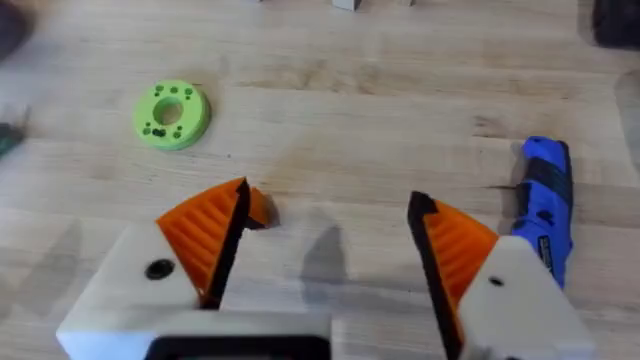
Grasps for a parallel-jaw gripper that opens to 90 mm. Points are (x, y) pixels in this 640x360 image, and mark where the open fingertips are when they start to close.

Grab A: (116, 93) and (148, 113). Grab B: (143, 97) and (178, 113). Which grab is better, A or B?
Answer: B

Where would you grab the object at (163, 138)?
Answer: [[131, 131], [174, 116]]

